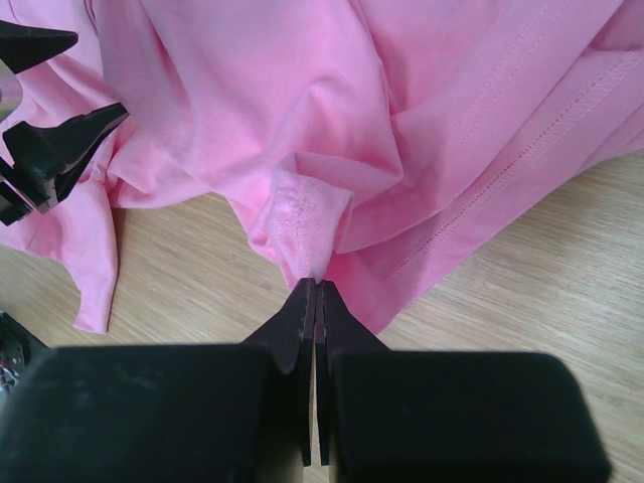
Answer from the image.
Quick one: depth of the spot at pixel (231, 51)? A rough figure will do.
Approximately 22 cm
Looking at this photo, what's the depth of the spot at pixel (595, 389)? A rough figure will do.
Approximately 19 cm
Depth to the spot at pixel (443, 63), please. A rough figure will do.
Approximately 19 cm
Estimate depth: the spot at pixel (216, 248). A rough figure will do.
Approximately 31 cm
